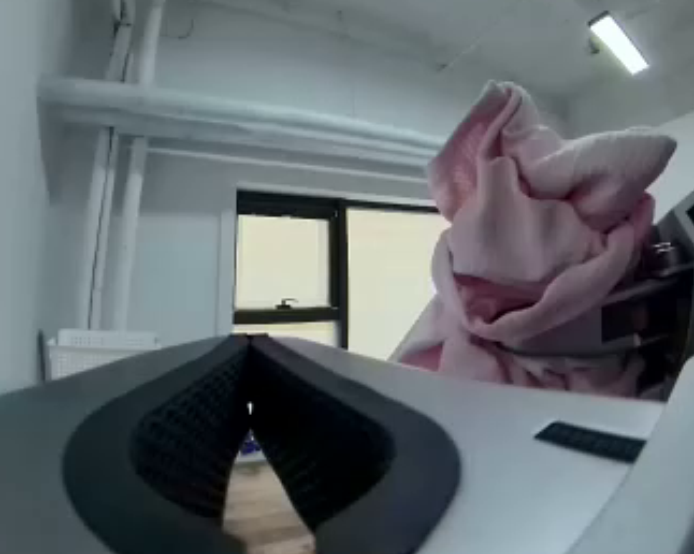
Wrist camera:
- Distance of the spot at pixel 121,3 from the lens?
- 0.90 m.
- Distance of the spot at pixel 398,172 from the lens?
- 2.41 m.
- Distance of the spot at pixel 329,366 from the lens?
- 0.10 m.
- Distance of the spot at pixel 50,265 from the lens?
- 1.07 m.
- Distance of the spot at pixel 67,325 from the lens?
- 1.13 m.
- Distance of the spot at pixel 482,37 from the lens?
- 2.10 m.
